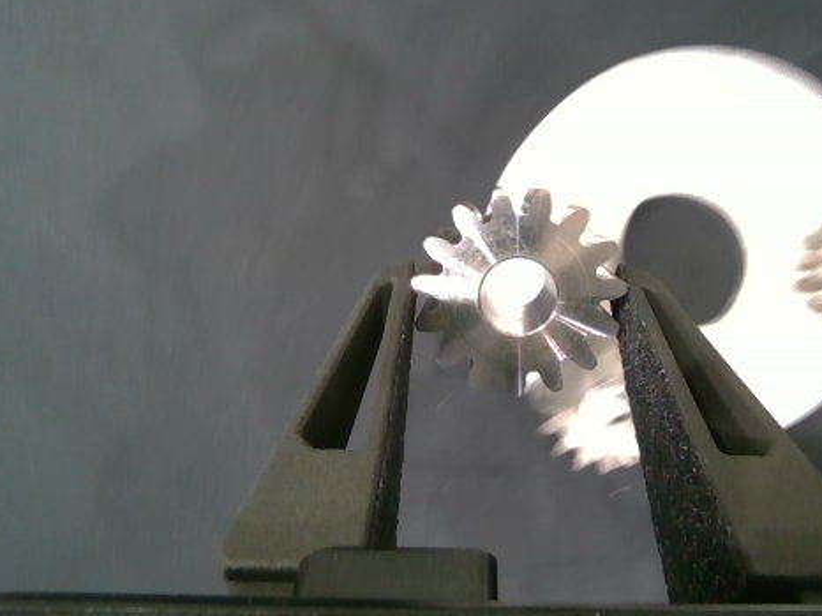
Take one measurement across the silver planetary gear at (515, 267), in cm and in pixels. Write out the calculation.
True size ≈ 3.5 cm
Endpoints: (507, 196), (529, 373)
Size in pixels = sqrt((529 - 507)^2 + (373 - 196)^2) = 178 px
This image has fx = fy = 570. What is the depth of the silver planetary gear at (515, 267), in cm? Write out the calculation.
Distance from the camera = focal length * true size / size in pixels = 570 * 3.5 / 178 = 11.2 cm
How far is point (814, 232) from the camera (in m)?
0.183
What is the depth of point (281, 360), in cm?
21.5
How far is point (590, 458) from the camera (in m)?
0.190
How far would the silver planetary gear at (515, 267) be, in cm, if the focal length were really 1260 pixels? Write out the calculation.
Distance from the camera = focal length * true size / size in pixels = 1260 * 3.5 / 178 = 24.8 cm
